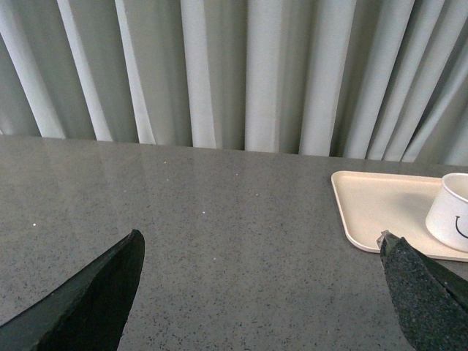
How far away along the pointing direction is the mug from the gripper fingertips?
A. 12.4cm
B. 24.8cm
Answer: B
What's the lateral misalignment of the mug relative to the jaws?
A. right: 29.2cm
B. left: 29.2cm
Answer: A
